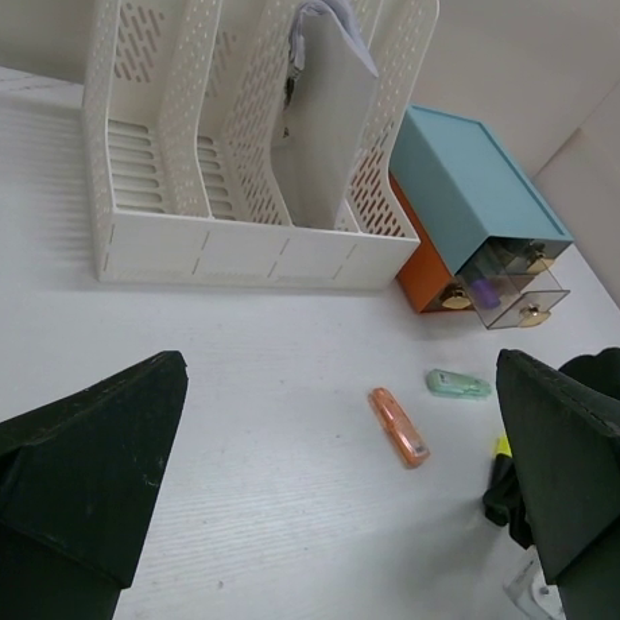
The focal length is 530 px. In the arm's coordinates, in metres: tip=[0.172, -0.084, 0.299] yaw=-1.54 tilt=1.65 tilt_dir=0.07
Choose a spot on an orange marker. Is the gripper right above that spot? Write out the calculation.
Orange marker: at (395, 421)
Going straight down, the gripper lands at: (149, 612)
Offset right in the image: about 0.187 m
Offset up in the image: about 0.186 m
Image right, in the arm's axes = (cos(yaw), sin(yaw)) = (cos(-1.54), sin(-1.54)) = (0.031, -1.000)
Image up, in the arm's axes = (-sin(yaw), cos(yaw)) = (1.000, 0.031)
Move = offset right * image right + offset up * image up = 0.187 * (0.031, -1.000) + 0.186 * (1.000, 0.031) = (0.192, -0.181) m
Goal = tip + move = (0.172, -0.084) + (0.192, -0.181) = (0.364, -0.265) m
Length of the move = sqrt(0.192^2 + (-0.181)^2) = 0.264 m
Lined up (within 0.02 m)? 0.264 >= 0.02, so no
